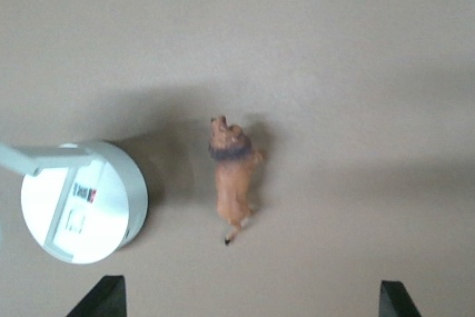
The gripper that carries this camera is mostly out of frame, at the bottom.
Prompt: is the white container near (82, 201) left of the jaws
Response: Yes

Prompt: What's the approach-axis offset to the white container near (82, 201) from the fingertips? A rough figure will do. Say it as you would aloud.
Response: Twenty-six centimetres

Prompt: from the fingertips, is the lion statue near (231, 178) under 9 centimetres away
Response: No

